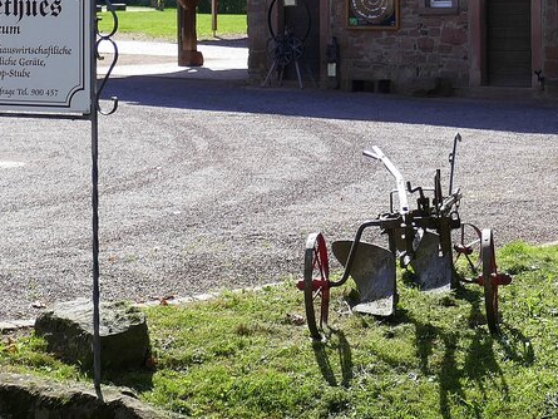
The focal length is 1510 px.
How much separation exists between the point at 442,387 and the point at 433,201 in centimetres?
193

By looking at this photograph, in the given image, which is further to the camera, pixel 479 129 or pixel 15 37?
pixel 479 129

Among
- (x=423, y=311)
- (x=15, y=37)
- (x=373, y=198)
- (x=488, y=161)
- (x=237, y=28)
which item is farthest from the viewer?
(x=237, y=28)

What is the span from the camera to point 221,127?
59.5 feet

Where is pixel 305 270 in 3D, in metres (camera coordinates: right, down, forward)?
(0.12, 0.27, 6.70)

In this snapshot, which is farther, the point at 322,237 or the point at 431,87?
the point at 431,87

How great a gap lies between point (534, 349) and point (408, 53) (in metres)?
17.7

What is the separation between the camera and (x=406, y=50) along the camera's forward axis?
24000mm

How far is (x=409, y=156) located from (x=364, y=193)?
2460mm

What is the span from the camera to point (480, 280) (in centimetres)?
698

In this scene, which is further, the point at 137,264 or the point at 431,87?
the point at 431,87

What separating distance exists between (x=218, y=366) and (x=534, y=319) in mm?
1645

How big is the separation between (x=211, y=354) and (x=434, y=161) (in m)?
7.85

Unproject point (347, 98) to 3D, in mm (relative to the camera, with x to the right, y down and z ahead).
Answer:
(1031, -1658, 22591)

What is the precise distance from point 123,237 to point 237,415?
4612 mm

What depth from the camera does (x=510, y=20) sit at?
22.9m

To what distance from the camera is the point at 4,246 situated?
999cm

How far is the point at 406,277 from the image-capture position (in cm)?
797

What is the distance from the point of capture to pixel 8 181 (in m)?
13.4

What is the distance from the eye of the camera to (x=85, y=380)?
6.15 m

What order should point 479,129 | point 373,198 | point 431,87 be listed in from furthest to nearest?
point 431,87 → point 479,129 → point 373,198

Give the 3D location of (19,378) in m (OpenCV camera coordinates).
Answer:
(-1.00, 0.65, 6.02)

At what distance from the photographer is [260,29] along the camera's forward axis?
2582 centimetres
